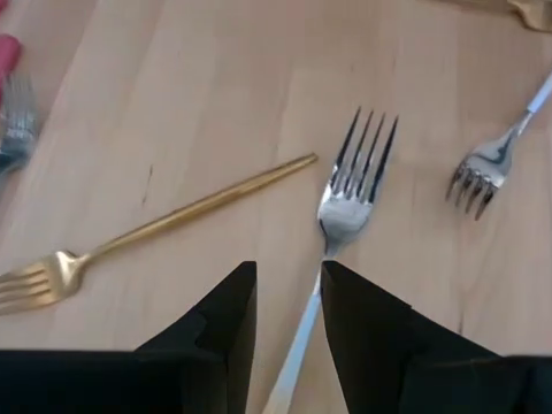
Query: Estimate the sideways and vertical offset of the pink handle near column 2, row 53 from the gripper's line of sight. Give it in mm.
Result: left 169, then up 69
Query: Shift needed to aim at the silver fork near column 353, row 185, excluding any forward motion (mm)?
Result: right 42, then up 1
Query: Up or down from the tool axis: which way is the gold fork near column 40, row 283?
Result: down
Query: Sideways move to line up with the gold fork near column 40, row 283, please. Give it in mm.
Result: left 119
